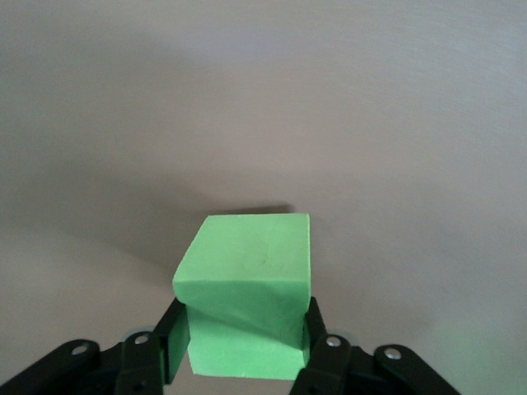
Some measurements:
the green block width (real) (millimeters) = 55
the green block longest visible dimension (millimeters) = 81
